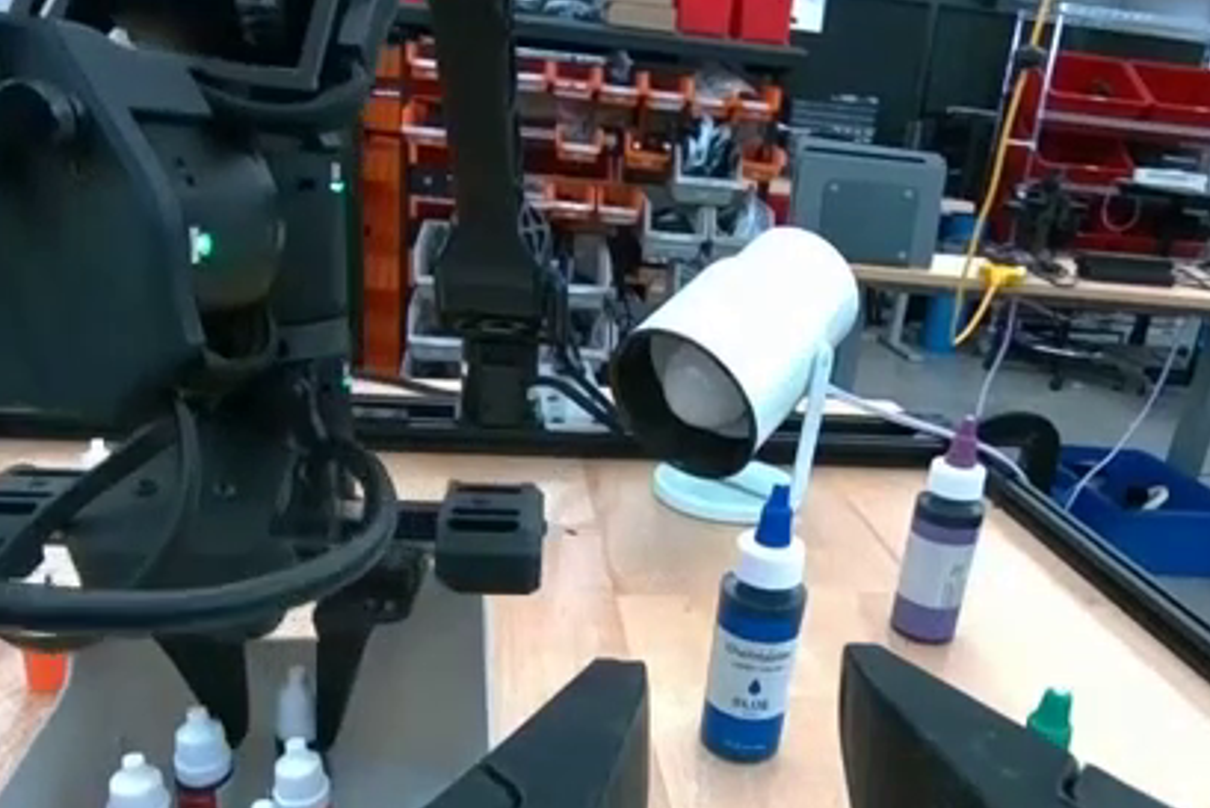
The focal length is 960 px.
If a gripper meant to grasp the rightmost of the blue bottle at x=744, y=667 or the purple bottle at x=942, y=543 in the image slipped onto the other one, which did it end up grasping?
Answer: The blue bottle.
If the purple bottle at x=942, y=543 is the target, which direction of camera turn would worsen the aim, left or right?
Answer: Left.
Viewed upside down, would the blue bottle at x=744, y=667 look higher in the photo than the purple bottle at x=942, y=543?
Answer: Yes.
